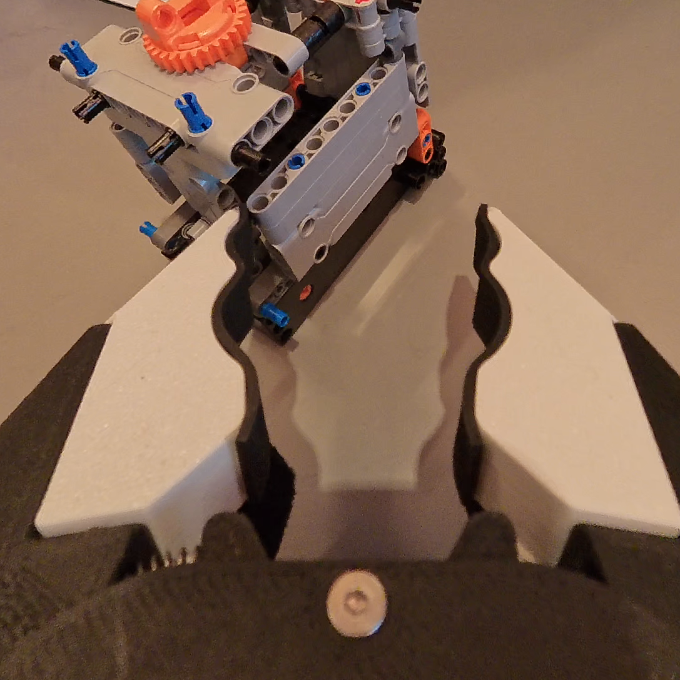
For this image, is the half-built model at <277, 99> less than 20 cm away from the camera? Yes
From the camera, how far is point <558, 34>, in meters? Approx. 0.224 m
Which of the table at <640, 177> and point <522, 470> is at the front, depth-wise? Point <522, 470>
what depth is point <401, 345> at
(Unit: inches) Approx. 7.4 in
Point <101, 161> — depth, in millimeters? Approx. 262 mm
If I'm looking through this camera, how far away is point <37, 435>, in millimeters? Approx. 75 mm
